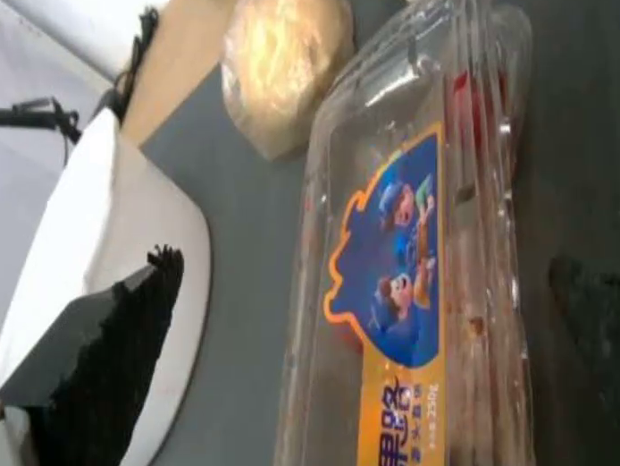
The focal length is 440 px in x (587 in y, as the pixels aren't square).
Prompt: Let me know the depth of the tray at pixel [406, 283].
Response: 15.2 centimeters.

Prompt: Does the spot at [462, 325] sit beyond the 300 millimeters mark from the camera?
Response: No.

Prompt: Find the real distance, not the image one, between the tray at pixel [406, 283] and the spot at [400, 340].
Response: 1.5 centimeters.

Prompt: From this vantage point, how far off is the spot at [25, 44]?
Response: 86.6 centimeters.

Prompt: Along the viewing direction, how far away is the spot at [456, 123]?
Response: 15.9 centimeters.

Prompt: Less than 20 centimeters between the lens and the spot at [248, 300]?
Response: No.

